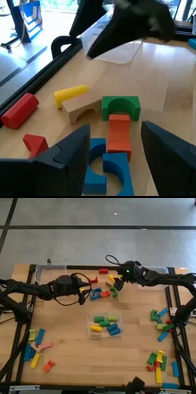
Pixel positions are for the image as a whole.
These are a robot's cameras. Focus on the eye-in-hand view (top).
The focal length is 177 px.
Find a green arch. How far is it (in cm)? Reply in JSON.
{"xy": [121, 106], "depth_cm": 30.0}
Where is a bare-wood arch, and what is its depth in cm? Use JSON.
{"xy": [83, 109], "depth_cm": 28.7}
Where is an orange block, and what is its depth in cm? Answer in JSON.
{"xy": [119, 133], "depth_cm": 25.6}
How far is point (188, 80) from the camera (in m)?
0.369
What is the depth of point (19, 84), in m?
1.875
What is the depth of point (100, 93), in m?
0.348
